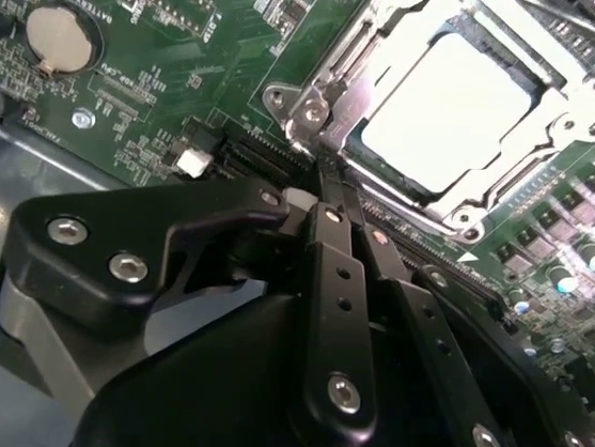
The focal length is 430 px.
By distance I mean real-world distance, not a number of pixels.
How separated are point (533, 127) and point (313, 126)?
0.072 m

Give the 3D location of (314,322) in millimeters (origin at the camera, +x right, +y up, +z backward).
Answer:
(3, -17, -75)

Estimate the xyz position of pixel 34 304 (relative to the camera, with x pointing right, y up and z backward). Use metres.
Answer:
(-0.042, -0.013, -0.068)

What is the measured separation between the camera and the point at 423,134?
0.138 metres

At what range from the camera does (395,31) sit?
0.122m

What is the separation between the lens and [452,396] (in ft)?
0.234

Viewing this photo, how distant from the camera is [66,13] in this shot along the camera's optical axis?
0.407 ft

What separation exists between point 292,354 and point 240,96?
3.82 inches

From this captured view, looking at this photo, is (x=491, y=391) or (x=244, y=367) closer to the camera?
(x=244, y=367)

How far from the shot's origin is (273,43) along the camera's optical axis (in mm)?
132

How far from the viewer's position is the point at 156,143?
0.503ft

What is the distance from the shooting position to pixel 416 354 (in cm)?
8.1

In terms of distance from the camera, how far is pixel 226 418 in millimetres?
60

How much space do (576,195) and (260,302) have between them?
0.437 ft

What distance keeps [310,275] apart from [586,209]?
12.2 cm

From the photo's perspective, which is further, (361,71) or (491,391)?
(361,71)

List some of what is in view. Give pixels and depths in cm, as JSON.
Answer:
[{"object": "green motherboard", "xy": [172, 20], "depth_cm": 12.9}, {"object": "cpu cover", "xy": [515, 175], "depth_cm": 15.0}, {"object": "coin battery", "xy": [60, 39], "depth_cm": 12.8}]
